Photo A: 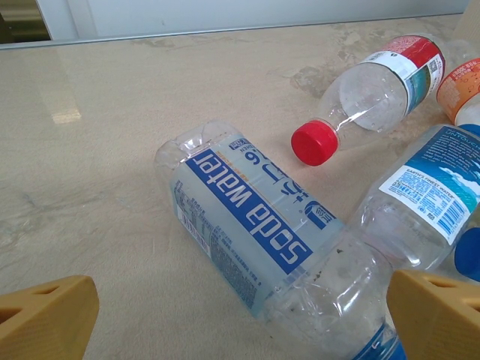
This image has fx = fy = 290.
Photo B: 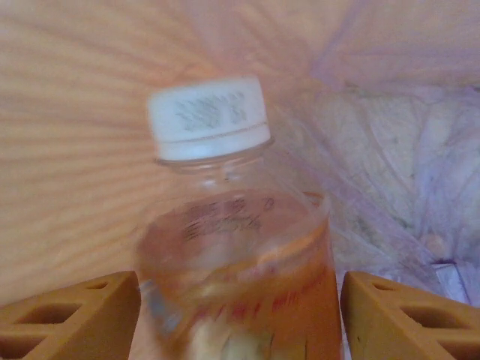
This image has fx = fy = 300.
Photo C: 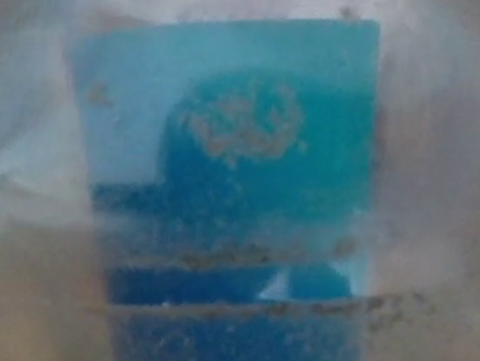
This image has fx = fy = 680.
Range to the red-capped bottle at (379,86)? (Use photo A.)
8.9 in
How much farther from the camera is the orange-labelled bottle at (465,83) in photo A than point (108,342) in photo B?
7.2 in
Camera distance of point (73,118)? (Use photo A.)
10.1 in
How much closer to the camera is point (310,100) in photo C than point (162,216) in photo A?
5.7 in
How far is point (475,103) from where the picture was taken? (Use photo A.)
9.8 in
